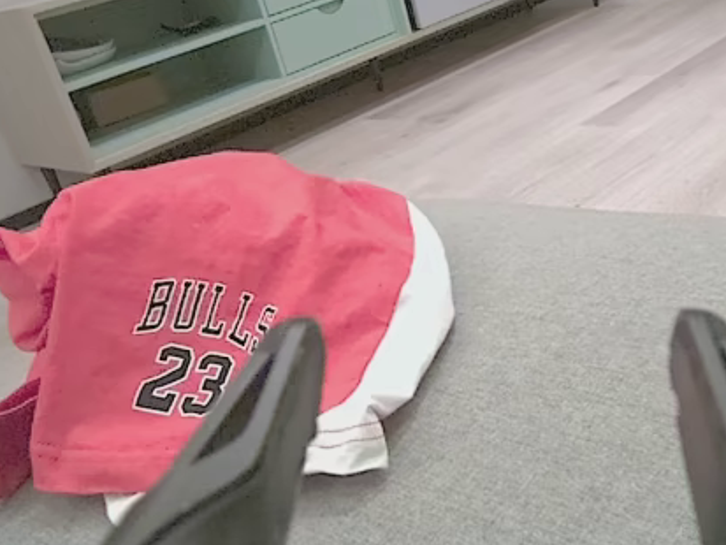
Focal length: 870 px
The point at (700, 88) closer than the garment at (201, 306)?
nope

The point at (64, 285): less than 60 cm from camera?
yep

depth check: the point at (382, 280) vs the point at (0, 139), which is farther
point at (0, 139)

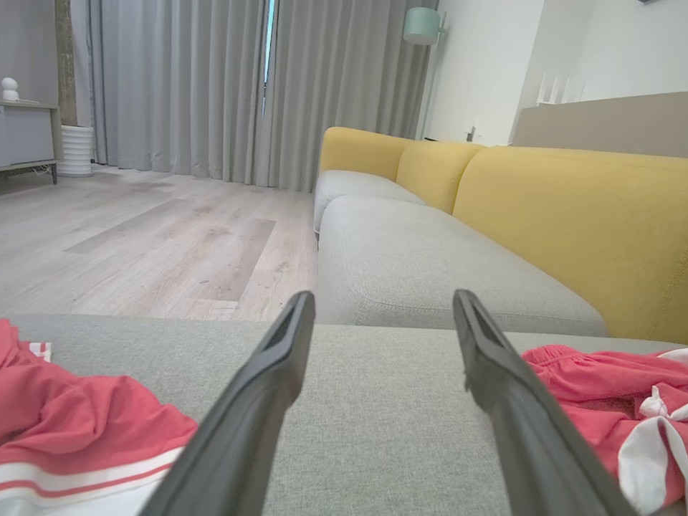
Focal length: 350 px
The point at (166, 179) closer than the yellow backrest at (626, 229)?
nope

The point at (671, 294): less than 40 cm from camera?
nope

depth check: the point at (320, 421) vs the point at (469, 122), which is farther
point at (469, 122)

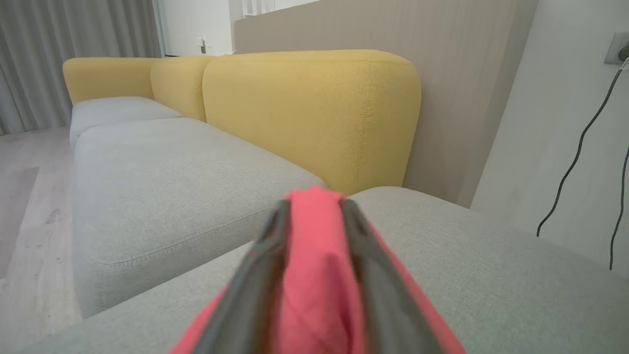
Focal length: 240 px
The yellow backrest at (309, 112): less than 40 cm from camera?
nope

depth check: the point at (552, 185) vs the point at (484, 111), which is farther
point at (552, 185)

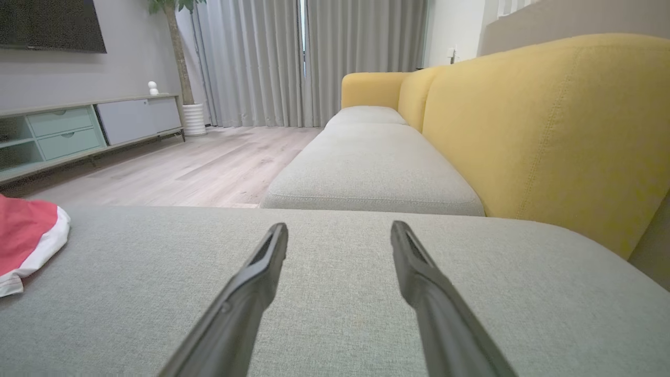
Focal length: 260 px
The yellow backrest at (549, 131): less than 40 cm from camera?
nope

depth check: the point at (495, 308) vs the point at (278, 25), which is farther
point at (278, 25)

